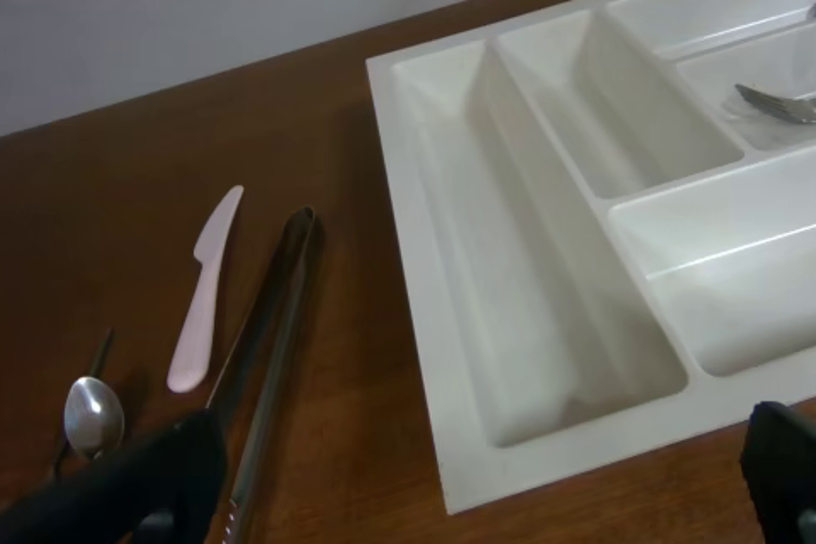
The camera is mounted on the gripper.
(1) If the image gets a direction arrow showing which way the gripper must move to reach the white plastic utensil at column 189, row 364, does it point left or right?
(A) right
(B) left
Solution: (B) left
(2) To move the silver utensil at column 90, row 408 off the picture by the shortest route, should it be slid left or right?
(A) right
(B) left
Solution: (B) left
